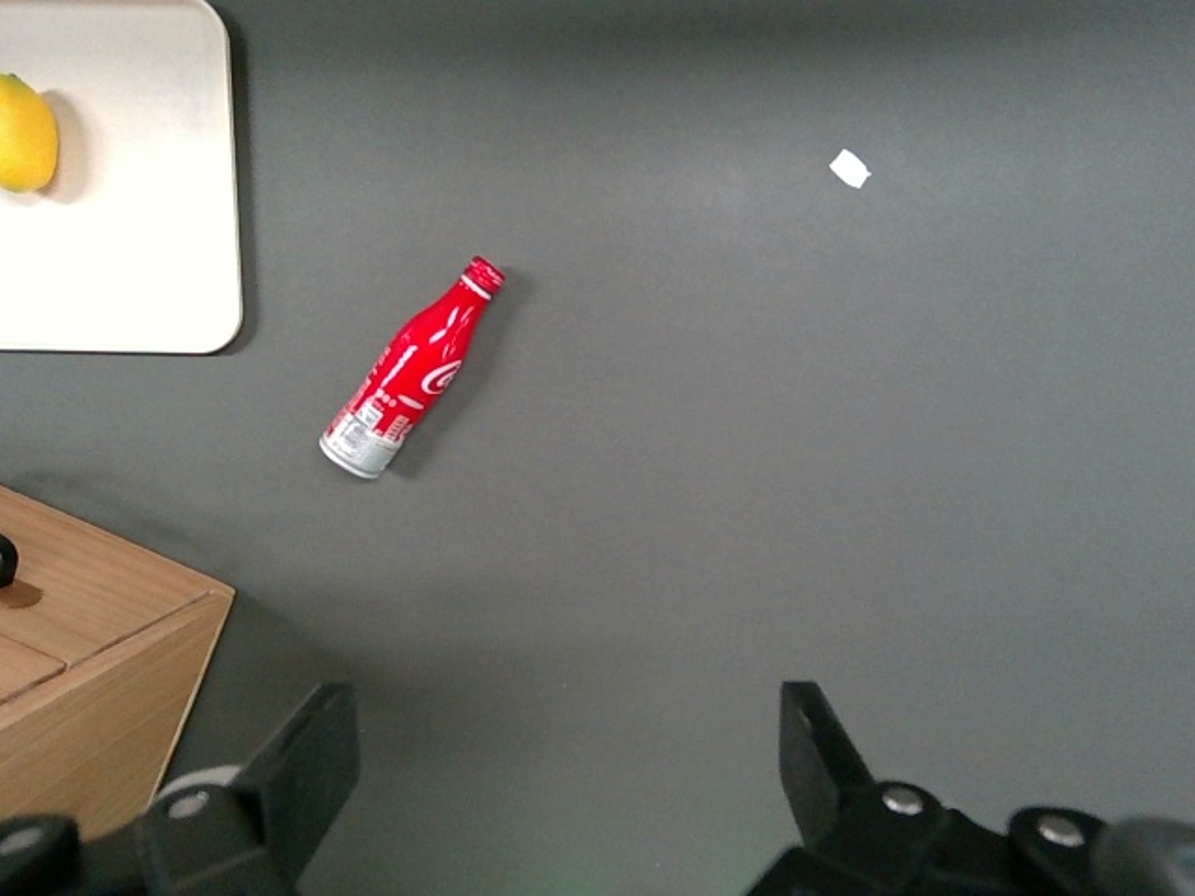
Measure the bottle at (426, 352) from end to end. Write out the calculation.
Physical size ≈ 18.7 cm
Edges: (342, 468), (492, 263)
Apparent size = √((492 - 342)² + (468 - 263)²) = 254 px
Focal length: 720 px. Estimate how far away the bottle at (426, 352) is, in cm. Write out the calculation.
Distance = focal length · physical size / apparent size = 720 · 18.7 / 254 = 53.0 cm
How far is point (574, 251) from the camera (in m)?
0.563
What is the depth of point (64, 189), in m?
0.555
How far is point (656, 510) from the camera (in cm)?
58.4
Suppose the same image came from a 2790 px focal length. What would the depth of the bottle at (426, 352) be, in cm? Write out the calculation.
Distance = focal length · physical size / apparent size = 2790 · 18.7 / 254 = 205.4 cm
